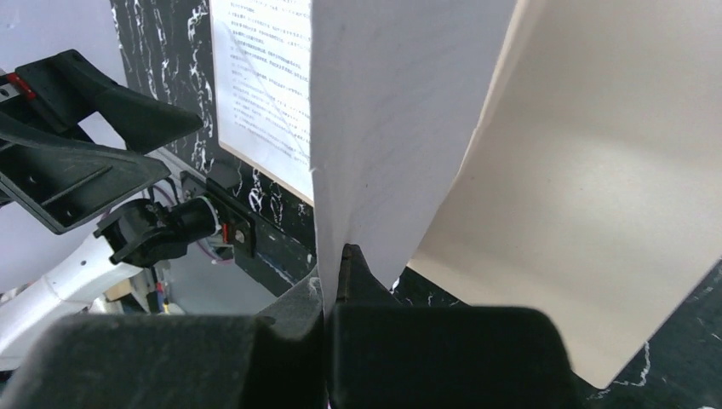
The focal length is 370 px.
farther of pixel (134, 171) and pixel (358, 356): Pixel (134, 171).
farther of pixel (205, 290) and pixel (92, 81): Pixel (205, 290).
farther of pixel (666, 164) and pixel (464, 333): Pixel (666, 164).
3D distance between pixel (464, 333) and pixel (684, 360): 28.1 cm.
